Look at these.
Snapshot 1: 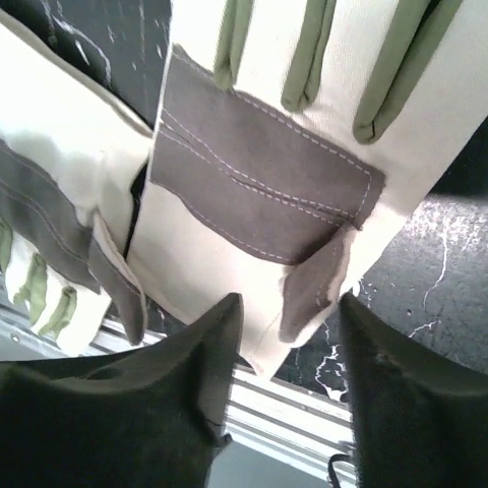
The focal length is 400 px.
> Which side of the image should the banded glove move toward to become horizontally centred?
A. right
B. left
A
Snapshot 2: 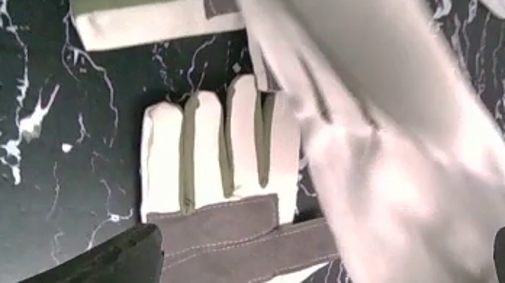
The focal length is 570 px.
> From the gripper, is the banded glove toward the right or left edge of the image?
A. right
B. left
A
